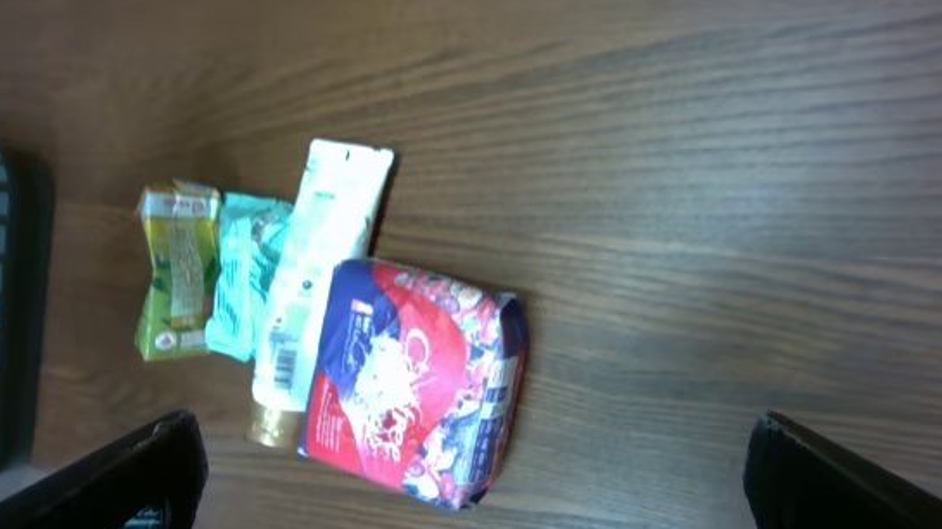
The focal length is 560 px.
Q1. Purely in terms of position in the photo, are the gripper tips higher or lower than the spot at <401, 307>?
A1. The gripper tips are lower in the photo.

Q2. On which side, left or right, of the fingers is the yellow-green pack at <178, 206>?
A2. Left.

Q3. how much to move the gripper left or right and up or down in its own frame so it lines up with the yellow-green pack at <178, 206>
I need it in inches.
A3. It's 8.7 in left and 3.2 in down.

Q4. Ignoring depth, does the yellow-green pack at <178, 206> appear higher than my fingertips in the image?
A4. Yes.

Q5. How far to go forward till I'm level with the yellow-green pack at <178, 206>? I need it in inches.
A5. Close to 12.5 in.

